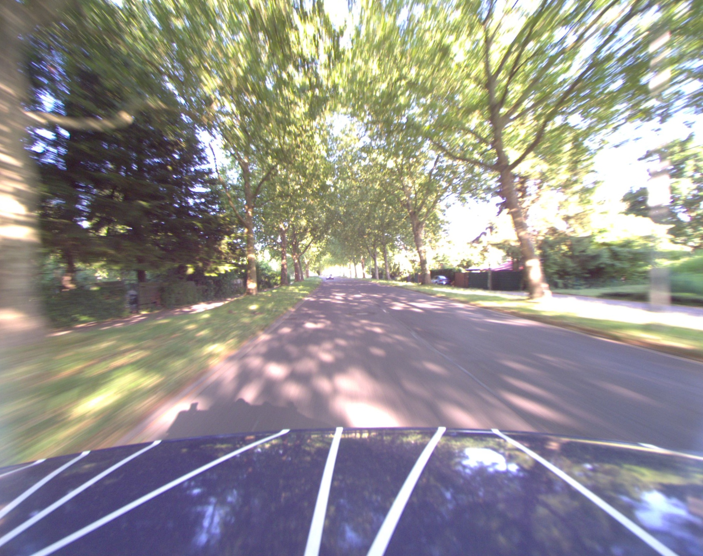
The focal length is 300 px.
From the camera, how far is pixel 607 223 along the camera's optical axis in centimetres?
2388

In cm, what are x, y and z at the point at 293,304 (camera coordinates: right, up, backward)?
(-288, -131, -1468)

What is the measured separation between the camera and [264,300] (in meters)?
16.5

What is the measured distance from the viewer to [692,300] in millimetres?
13006

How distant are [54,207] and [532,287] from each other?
17254mm

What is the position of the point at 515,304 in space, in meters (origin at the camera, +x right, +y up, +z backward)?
(6.51, -1.07, -12.43)

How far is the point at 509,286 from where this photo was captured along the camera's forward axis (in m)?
25.4

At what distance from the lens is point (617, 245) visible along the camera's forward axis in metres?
23.4

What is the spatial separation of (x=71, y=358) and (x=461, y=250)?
43.5 meters

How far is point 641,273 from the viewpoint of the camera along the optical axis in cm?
2826

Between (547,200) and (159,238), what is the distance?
24.9 m

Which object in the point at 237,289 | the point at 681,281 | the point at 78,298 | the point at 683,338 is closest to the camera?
the point at 683,338

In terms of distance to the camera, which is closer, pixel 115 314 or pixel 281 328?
pixel 281 328

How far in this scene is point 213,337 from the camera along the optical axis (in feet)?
23.6

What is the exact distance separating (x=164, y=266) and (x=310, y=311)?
7869 millimetres

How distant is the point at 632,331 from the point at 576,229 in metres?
18.4

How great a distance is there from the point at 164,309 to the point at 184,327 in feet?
41.5

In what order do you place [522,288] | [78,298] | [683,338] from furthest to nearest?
[522,288] > [78,298] > [683,338]

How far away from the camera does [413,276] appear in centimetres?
5439

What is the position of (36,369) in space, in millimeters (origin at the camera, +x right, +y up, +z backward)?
(-5092, -1466, -4676)

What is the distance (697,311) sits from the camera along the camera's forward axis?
12.1 metres

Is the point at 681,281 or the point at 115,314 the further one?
the point at 681,281
